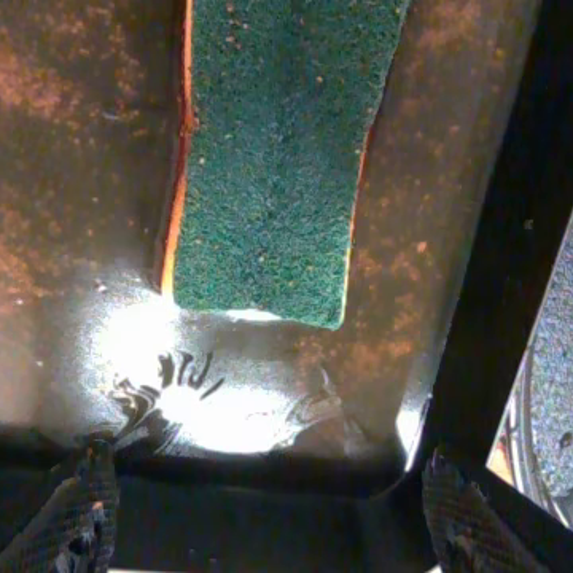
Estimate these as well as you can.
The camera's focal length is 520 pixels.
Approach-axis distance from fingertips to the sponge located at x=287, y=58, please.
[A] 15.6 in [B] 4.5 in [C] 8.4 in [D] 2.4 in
D
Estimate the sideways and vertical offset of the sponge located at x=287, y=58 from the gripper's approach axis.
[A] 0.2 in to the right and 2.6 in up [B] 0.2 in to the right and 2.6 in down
A
